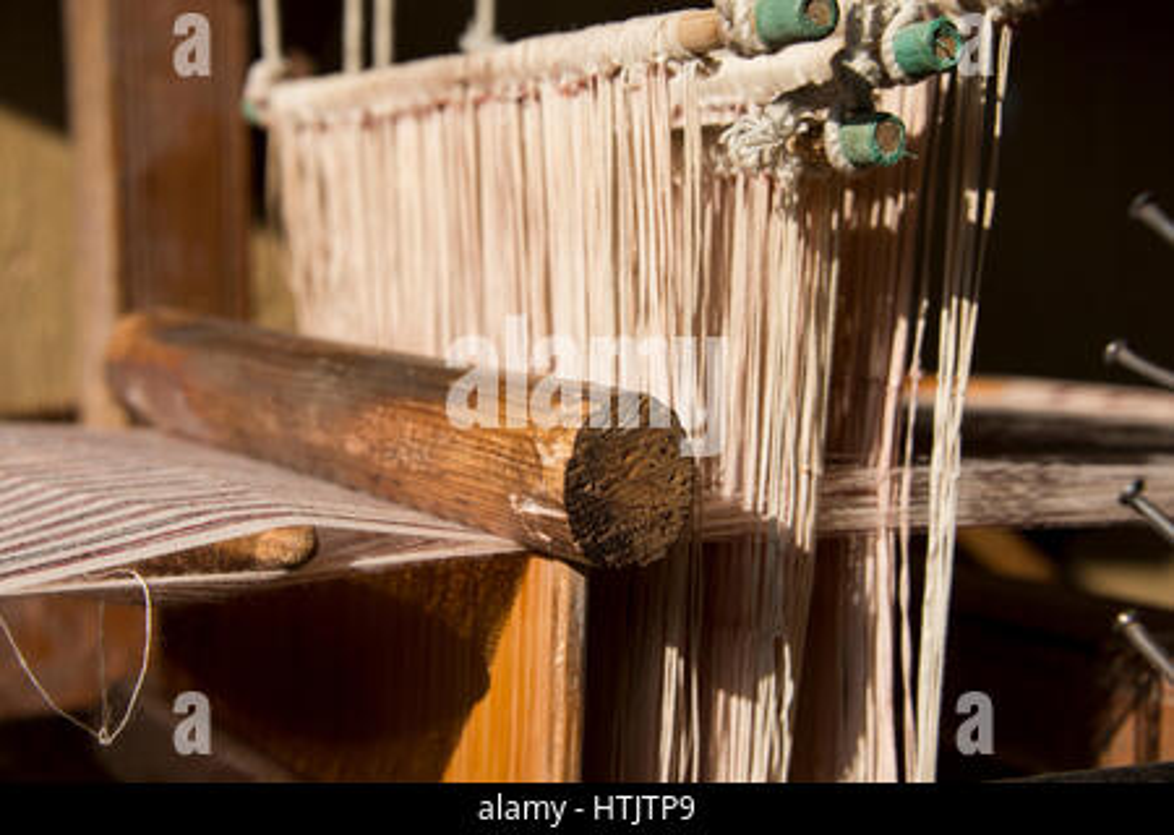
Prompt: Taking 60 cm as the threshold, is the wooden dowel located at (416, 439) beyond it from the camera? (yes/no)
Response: yes

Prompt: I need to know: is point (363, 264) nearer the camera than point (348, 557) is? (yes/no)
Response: no

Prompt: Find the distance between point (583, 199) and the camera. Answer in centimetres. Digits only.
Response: 89

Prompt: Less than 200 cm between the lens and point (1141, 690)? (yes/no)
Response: yes

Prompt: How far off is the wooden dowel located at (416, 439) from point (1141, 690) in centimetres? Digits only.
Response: 37

